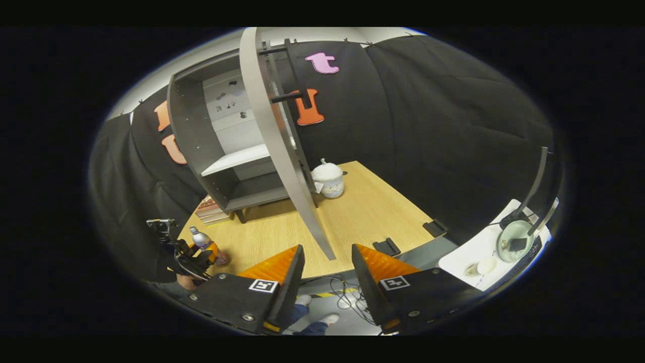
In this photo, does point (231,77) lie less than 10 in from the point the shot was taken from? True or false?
False.
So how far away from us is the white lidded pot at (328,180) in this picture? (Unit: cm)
79.9 cm.
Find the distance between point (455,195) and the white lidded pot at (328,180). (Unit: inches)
37.8 in.
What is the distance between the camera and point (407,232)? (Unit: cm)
52.1 cm.
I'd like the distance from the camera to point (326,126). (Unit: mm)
1082 mm.
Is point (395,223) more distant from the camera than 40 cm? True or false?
True.
